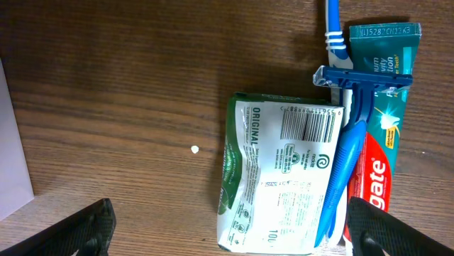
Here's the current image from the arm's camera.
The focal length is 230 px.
### Give me the in-plane correction for aiming the gripper at the blue razor.
2.6 inches to the right and 1.8 inches up

### Give the up/down error between the gripper's forward axis and the toothpaste tube seen at 384,43, measured in the wrist camera view.
2.4 inches up

### Estimate the camera's range to the toothpaste tube seen at 384,43.
~4.7 inches

### How much do the fingers need to go left or right to get in line with the toothpaste tube seen at 384,43?
3.2 inches to the right

